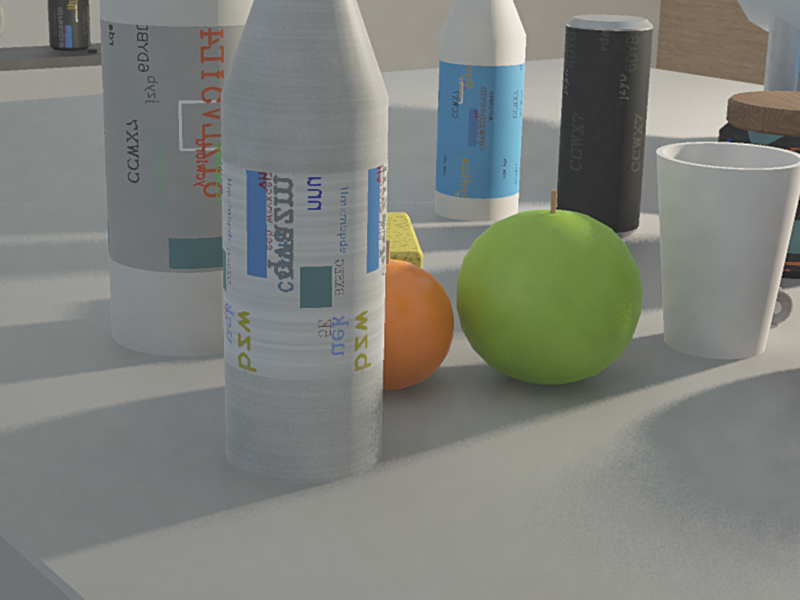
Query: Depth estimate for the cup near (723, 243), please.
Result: 65.0cm
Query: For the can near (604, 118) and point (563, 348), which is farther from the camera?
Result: the can near (604, 118)
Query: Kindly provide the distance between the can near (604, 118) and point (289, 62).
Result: 41.4cm
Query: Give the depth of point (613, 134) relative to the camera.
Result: 86.9cm
